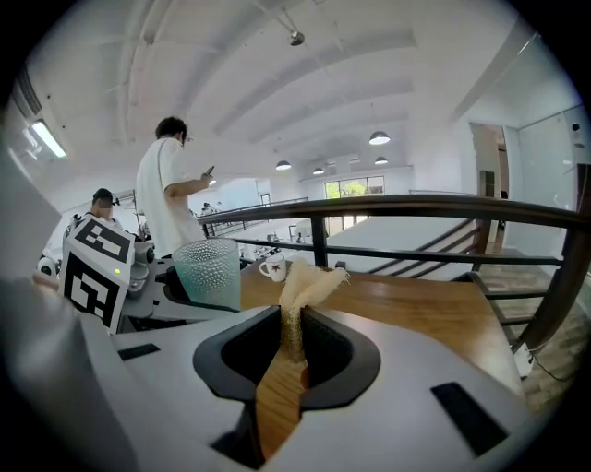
Input: Tell me if the point at x=279, y=106 is farther away than the crumpled yellowish scrub cloth near x=302, y=286. (Y/N)
Output: Y.
Input: Tell me if the point at x=325, y=207 is farther away than the point at x=206, y=285. (Y/N)
Output: Y.
Input: Tell me if the point at x=364, y=126 is farther away than the point at x=343, y=138. (Y/N)
Output: N.
Input: Tell me if the point at x=283, y=270 is farther away than the point at x=292, y=132. (Y/N)
Output: N.
Input: How much is the distance from the point at x=343, y=138 to the crumpled yellowish scrub cloth near x=302, y=286? Reply in plain English.
Output: Best guess: 17.3 ft.
